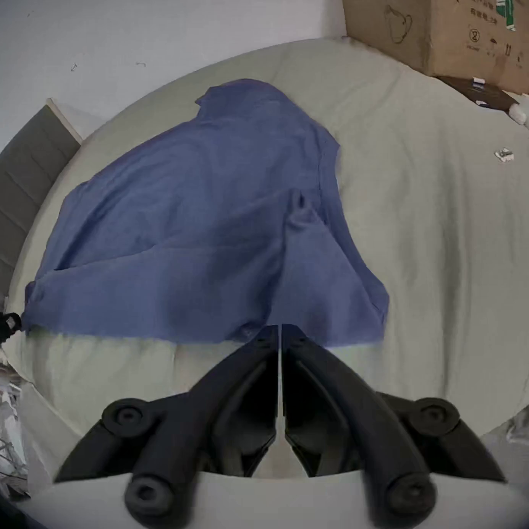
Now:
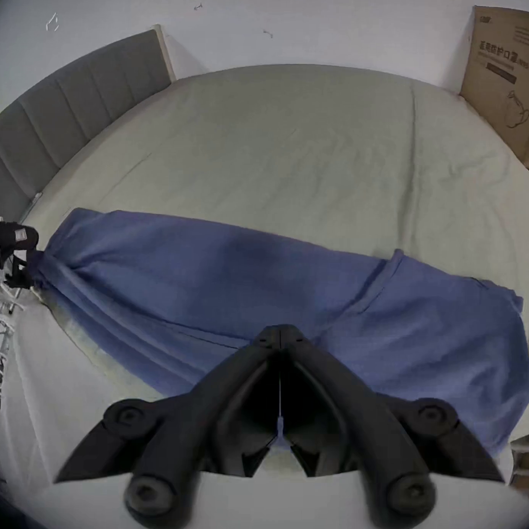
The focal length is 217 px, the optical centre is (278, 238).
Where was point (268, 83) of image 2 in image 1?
[144, 115]
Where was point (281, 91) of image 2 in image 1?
[150, 121]
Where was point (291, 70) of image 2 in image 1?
[169, 89]
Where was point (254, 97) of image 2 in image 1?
[127, 139]
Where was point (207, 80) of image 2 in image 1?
[103, 132]
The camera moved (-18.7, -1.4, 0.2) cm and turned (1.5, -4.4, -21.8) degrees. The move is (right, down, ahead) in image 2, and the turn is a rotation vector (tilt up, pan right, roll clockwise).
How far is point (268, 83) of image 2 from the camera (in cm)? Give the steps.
Match in image 1: (144, 115)
Lens distortion: too large to triangulate
Depth by eye ≈ 59.0 cm
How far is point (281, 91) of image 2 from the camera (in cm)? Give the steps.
Match in image 1: (150, 121)
Lens distortion: too large to triangulate
Depth by eye ≈ 51.6 cm
